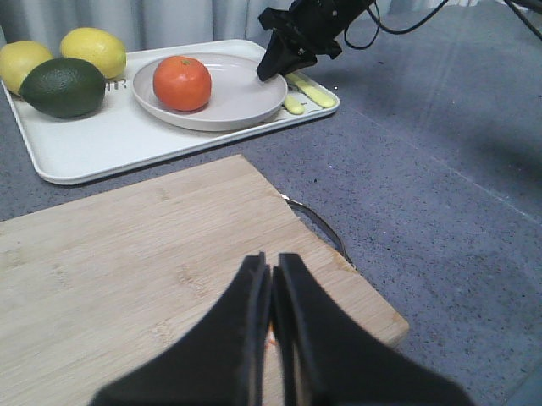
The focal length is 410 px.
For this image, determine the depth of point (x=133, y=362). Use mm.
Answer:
Point (x=133, y=362) sits about 256 mm away.
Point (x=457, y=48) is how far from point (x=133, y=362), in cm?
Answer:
Estimated: 82.0 cm.
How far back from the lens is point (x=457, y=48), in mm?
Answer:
I'd say 827 mm.
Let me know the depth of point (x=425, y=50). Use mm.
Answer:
It's about 802 mm away.
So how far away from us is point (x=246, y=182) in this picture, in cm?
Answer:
40.4 cm, roughly.
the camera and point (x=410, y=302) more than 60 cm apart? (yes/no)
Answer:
no
